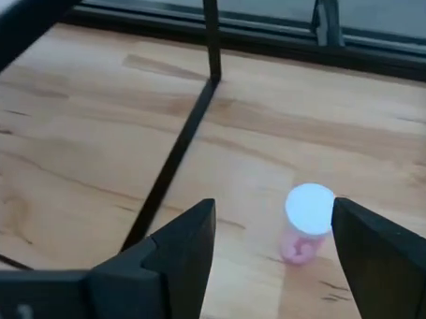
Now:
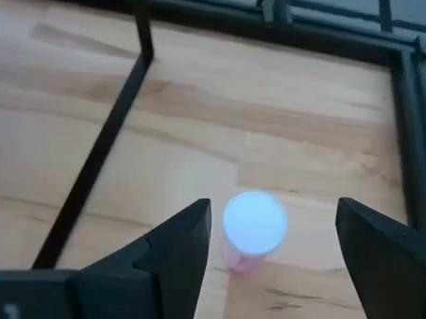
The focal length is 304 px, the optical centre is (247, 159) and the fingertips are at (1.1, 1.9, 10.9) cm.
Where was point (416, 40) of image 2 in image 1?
out of view
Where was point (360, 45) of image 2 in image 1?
[411, 64]
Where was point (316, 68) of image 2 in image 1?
[368, 87]
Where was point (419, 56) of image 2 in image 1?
out of view
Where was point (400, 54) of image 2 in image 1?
out of view
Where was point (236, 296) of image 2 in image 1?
[292, 285]
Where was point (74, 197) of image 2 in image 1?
[155, 192]
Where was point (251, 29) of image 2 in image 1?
[308, 54]
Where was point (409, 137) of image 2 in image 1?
out of view
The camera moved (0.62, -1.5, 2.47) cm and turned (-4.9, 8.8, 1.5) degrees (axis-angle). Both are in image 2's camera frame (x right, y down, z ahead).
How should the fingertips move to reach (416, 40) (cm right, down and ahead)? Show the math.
Match in image 1: out of view, so can't triangulate
Depth by eye ≈ 25.6 cm
Right of the camera = (x − centre x) × depth / focal length = (416 − 247) × 25.6 / 304 = 14.2 cm
Down from the camera = (y − centre y) × depth / focal length = (40 − 159) × 25.6 / 304 = -10.0 cm
Offset = (right, down, depth) − fingertips = (14.2, -10.0, 25.6) − (1.1, 1.9, 10.9) = (13.1, -11.9, 14.7) cm
Between the fingers? no
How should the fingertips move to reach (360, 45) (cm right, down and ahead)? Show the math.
Match in image 1: (411, 64)
Lens distortion: small
Without the rotation = (411, 64) rotated by (4.9, -8.8, -1.5) degrees = (356, 39)
Parallax in y = 39 − 45 = -6 px, too small to triangulate
Depth by eye ≈ 25.6 cm
Right of the camera = (x − centre x) × depth / focal length = (360 − 247) × 25.6 / 304 = 9.5 cm
Down from the camera = (y − centre y) × depth / focal length = (45 − 159) × 25.6 / 304 = -9.6 cm
Offset = (right, down, depth) − fingertips = (9.5, -9.6, 25.6) − (1.1, 1.9, 10.9) = (8.4, -11.5, 14.7) cm
Between the fingers? no
